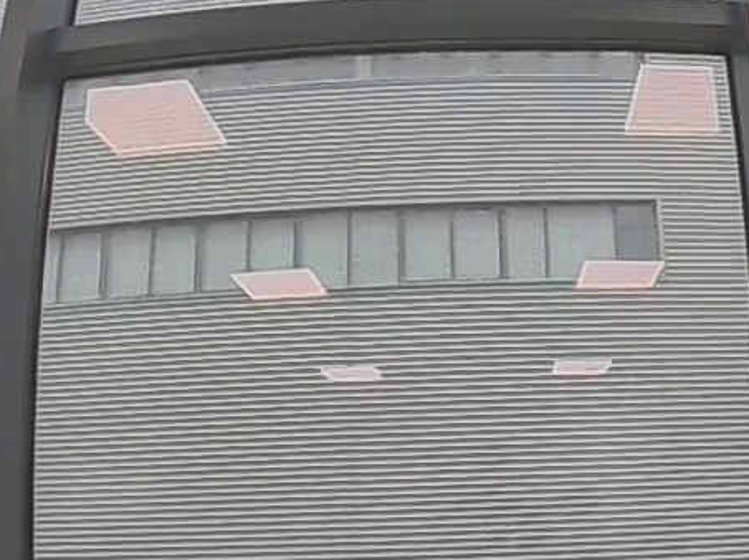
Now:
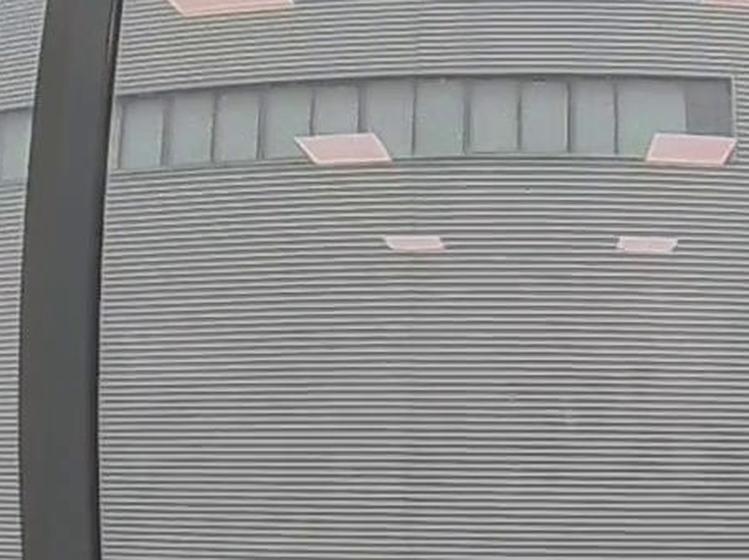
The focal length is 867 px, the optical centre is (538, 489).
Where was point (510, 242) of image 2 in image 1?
[444, 373]
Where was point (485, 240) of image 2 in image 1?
[419, 372]
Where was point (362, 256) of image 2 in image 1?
[300, 388]
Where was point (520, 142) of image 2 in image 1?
[453, 270]
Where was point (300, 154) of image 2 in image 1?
[236, 289]
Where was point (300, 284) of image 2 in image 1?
[234, 422]
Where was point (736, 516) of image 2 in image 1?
out of view
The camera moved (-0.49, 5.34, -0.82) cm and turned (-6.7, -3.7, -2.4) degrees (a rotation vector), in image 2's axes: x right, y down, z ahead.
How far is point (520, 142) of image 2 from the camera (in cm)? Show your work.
In image 1: (453, 270)
Lens distortion: too large to triangulate
Depth ≈ 150.9 cm
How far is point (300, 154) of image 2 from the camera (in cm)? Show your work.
In image 1: (236, 289)
Lens distortion: too large to triangulate
Depth ≈ 150.8 cm
